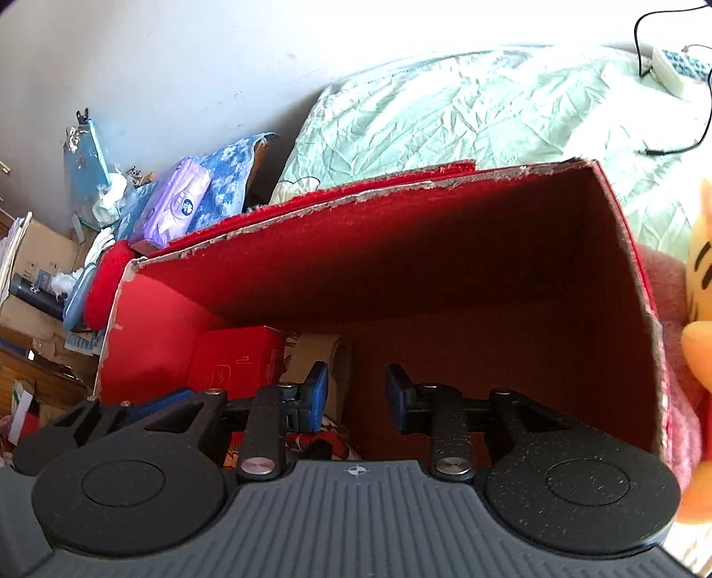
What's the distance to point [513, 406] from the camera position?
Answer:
about 0.079 m
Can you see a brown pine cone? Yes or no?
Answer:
no
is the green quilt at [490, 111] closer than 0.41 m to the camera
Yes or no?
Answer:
yes
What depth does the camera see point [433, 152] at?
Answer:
about 0.323 m
